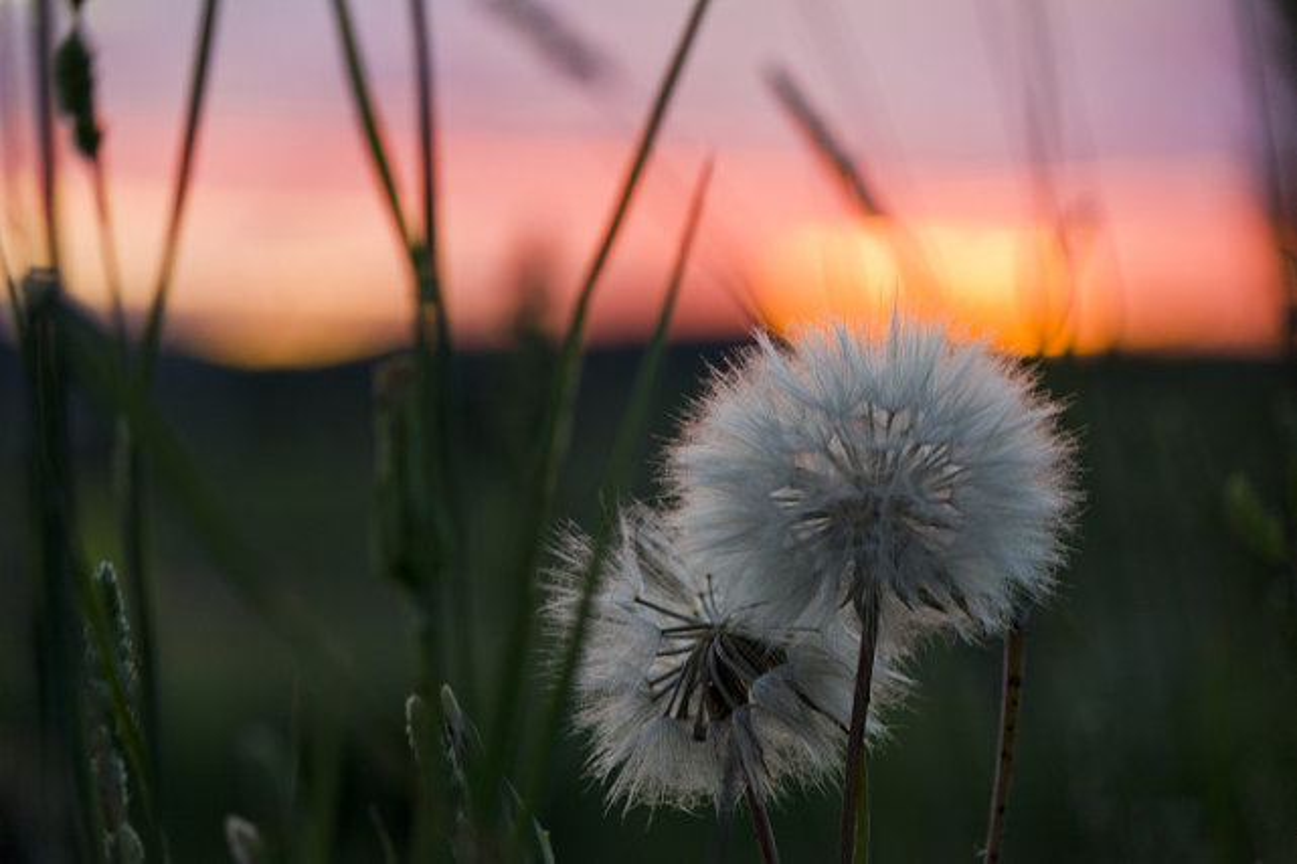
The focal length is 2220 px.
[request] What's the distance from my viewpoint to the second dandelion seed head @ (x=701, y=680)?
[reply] That's 26.6 centimeters.
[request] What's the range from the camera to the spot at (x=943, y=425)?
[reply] About 26.6 centimeters from the camera.
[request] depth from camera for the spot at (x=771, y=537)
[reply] I'd estimate 25.6 centimeters.
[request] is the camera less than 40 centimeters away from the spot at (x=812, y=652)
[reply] yep
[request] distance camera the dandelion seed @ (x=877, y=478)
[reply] Roughly 26.3 centimeters.
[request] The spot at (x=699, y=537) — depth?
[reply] I'd say 25.7 centimeters.
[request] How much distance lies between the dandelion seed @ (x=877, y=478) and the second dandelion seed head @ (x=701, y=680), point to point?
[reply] 3.2 centimeters or so.
